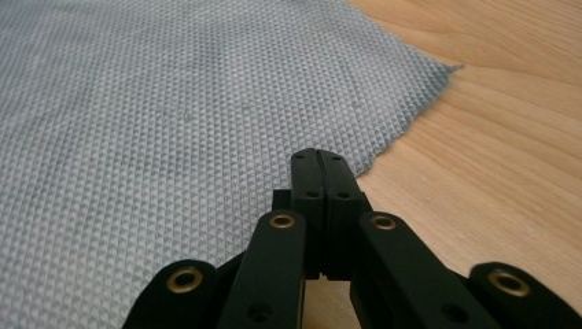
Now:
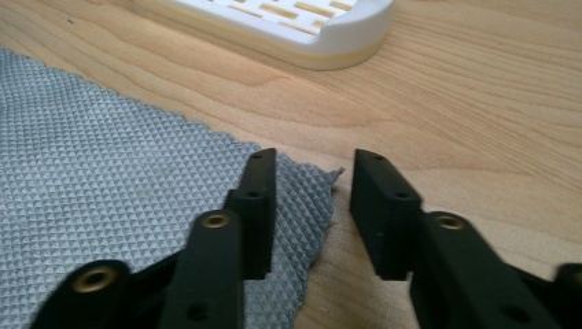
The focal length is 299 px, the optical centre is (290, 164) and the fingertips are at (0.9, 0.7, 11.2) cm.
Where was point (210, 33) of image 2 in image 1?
out of view
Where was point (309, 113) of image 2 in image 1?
[400, 18]
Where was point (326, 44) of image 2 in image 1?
out of view
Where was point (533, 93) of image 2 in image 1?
out of view
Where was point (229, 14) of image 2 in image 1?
out of view
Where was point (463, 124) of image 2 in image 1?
[524, 45]
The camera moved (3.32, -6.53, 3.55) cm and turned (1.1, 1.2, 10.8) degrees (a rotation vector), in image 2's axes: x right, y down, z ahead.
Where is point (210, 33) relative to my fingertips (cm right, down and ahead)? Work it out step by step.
Same point in image 1: out of view, so can't triangulate
Depth ≈ 16.2 cm
Right of the camera = (x - centre x) * depth / focal length = (210 - 290) * 16.2 / 299 = -4.3 cm
Down from the camera = (y - centre y) * depth / focal length = (33 - 164) * 16.2 / 299 = -7.1 cm
From the fingertips = (right, down, depth) - fingertips = (-4.3, -7.1, 16.2) - (0.9, 0.7, 11.2) = (-5.2, -7.8, 5.0) cm
Between the fingers? no
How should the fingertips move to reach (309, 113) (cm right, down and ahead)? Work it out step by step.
Same point in image 1: (400, 18)
Lens distortion: small
Corrected for the turn = (400, 18) rotated by (-1.1, -1.2, -10.8) degrees = (364, 9)
Disparity in y = 9 - 113 = -104 px
Pixels from centre = 9 - 164 = -155 px
Depth = (focal length * move down - pixels from centre * move ahead) / disparity = (299 * (-6.53) - (-155) * 3.55) / (-104) = (-1952.47 - (-550.25)) / (-104) = -1402.22 / (-104) = 13.5 cm
Right of the camera = (x - centre x) * depth / focal length = (309 - 290) * 13.5 / 299 = 0.9 cm
Down from the camera = (y - centre y) * depth / focal length = (113 - 164) * 13.5 / 299 = -2.3 cm
From the fingertips = (right, down, depth) - fingertips = (0.9, -2.3, 13.5) - (0.9, 0.7, 11.2) = (0.0, -3.0, 2.3) cm
Between the fingers? no
